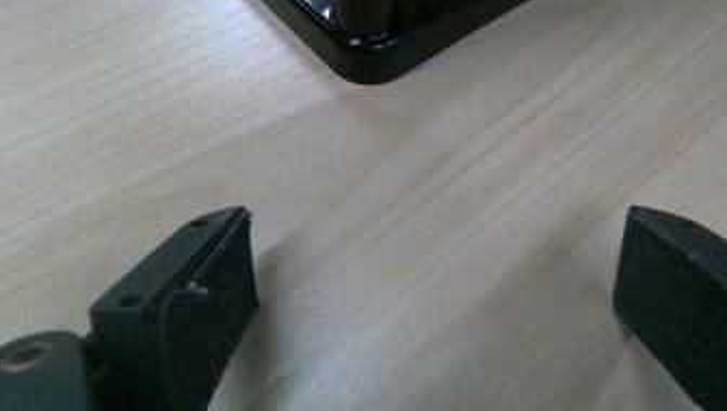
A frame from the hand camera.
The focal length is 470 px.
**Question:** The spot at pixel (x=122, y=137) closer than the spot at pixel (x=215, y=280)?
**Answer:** No.

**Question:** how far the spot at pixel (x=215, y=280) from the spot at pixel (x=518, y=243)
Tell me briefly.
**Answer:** Around 6.8 centimeters.

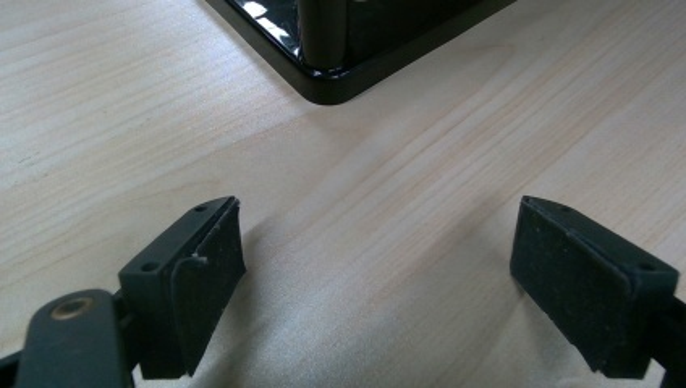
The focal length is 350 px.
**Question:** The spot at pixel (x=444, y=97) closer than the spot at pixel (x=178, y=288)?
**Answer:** No.

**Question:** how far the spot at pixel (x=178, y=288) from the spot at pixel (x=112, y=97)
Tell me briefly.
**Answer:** Around 10.7 centimeters.

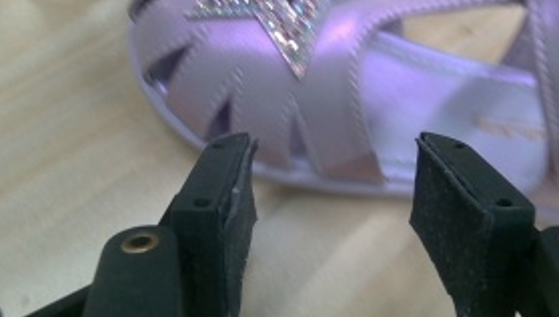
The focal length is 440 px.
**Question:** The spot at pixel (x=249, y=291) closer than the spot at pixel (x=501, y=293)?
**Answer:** No.

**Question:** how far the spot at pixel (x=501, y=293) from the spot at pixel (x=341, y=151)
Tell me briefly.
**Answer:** Around 5.3 centimeters.

